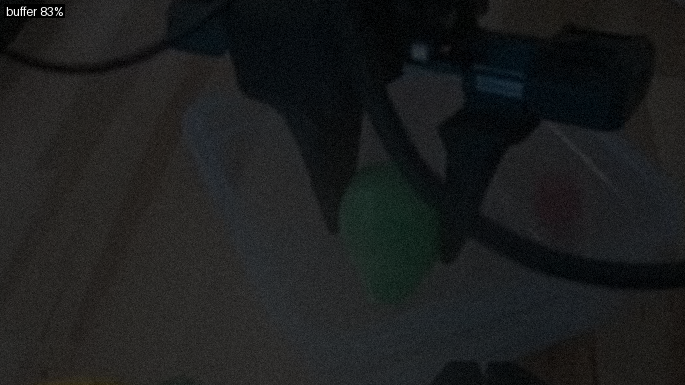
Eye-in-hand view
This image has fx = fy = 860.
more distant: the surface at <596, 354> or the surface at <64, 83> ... the surface at <64, 83>
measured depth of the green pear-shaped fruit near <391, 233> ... 319 mm
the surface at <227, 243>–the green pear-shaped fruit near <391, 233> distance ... 126 mm
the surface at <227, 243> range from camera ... 421 mm
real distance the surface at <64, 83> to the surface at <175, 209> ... 151 mm
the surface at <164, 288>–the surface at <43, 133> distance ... 156 mm
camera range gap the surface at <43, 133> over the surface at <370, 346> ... 207 mm
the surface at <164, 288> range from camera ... 400 mm
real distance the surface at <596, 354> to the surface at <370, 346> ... 114 mm
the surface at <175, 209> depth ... 445 mm
